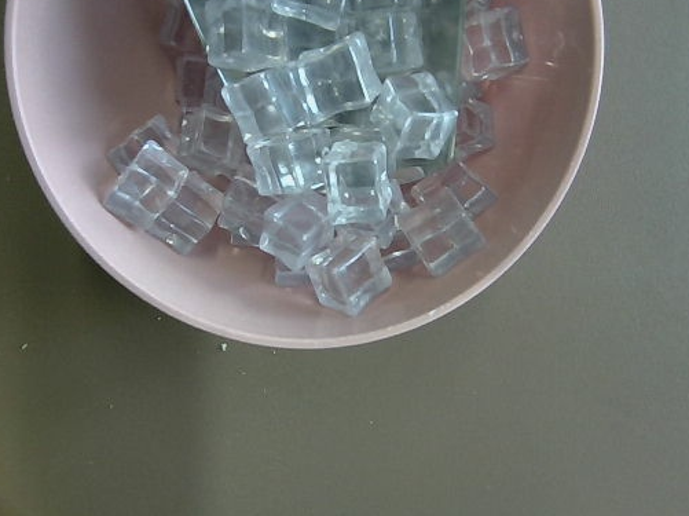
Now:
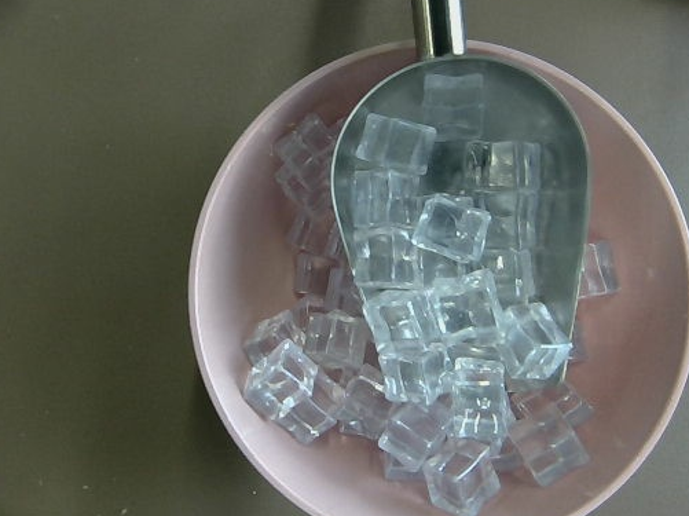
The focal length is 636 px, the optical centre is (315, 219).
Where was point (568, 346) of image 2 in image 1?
[453, 114]
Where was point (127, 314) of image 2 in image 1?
out of view
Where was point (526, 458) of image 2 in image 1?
[418, 247]
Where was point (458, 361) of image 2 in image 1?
[336, 145]
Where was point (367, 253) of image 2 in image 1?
[222, 28]
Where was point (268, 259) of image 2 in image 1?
[138, 62]
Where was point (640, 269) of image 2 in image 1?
[547, 31]
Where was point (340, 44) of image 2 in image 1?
out of view
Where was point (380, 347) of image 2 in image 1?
[247, 137]
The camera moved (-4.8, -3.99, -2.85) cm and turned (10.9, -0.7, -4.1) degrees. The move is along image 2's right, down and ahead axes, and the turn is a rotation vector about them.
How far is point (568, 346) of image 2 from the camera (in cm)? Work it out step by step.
Match in image 1: (453, 114)
Lens distortion: small
Without the rotation = (453, 114) rotated by (-10.9, 0.7, 4.1) degrees = (462, 246)
Parallax in x = 462 - 568 = -106 px
Pixels from centre = 462 - 315 = 147 px
Depth = (focal length · move right - pixels from centre · move ahead) / parallax = (636 · (-4.8) - 147 · (-2.85)) / (-106) = (-3052.8 - (-418.95)) / (-106) = -2633.85 / (-106) = 24.8 cm
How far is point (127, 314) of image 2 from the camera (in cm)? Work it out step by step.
Match in image 1: out of view, so can't triangulate
Depth ≈ 34.1 cm
